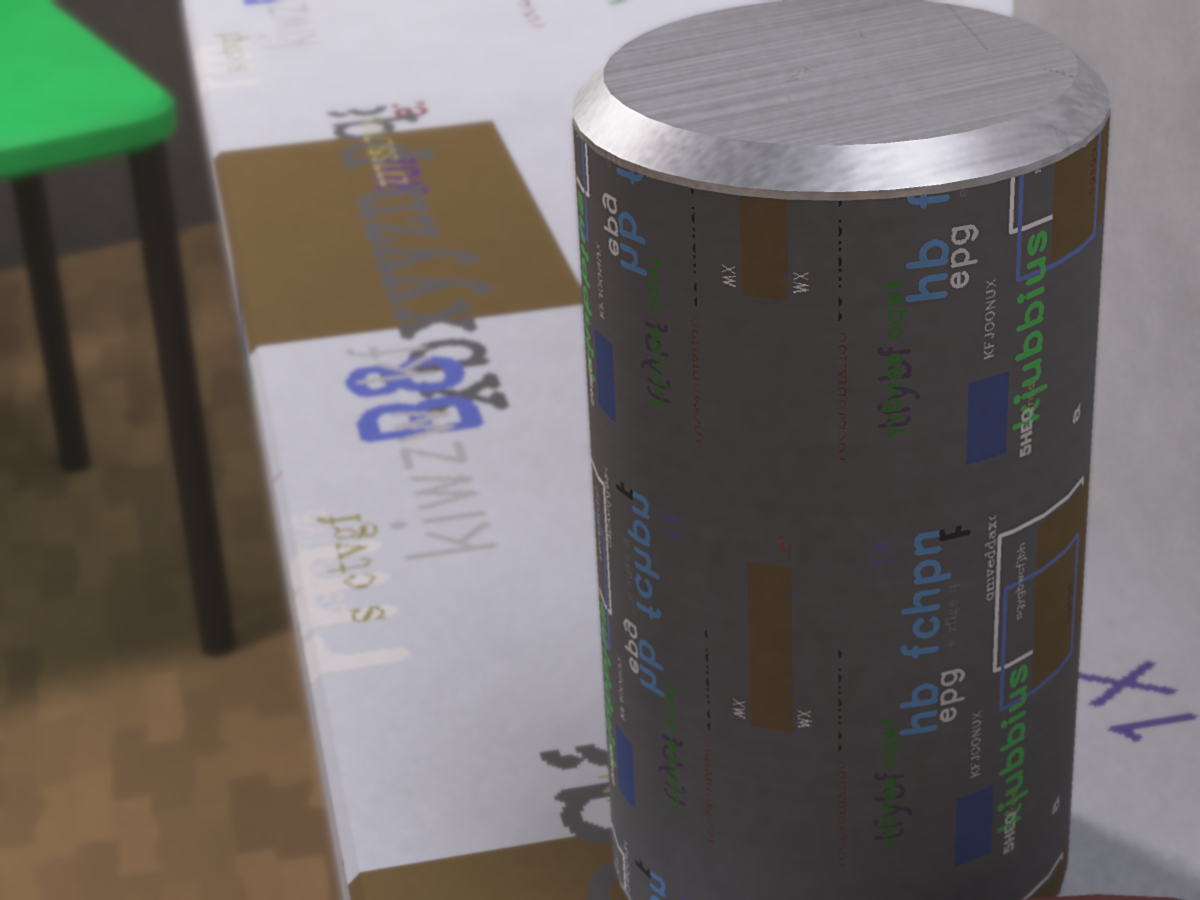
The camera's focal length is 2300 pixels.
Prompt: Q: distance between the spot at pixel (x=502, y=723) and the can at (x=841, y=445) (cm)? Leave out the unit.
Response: 12.3

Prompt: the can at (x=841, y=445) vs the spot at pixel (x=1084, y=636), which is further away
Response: spot at pixel (x=1084, y=636)

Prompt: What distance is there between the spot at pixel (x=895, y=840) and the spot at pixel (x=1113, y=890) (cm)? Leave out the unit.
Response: 5.1

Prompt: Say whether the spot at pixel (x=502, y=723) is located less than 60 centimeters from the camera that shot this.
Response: Yes.

